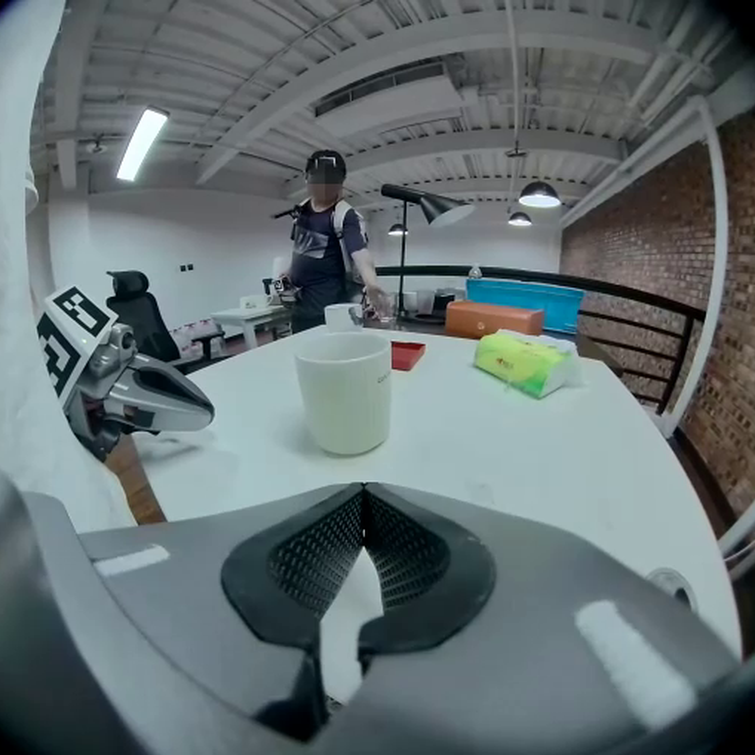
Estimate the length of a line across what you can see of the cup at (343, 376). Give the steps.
Physical size ≈ 12.4 cm
Endpoints: (343, 333), (343, 454)
Size in pixels = 454 - 333 = 121 px
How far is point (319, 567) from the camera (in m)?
0.065
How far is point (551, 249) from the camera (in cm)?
399.6
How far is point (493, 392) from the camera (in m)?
0.294
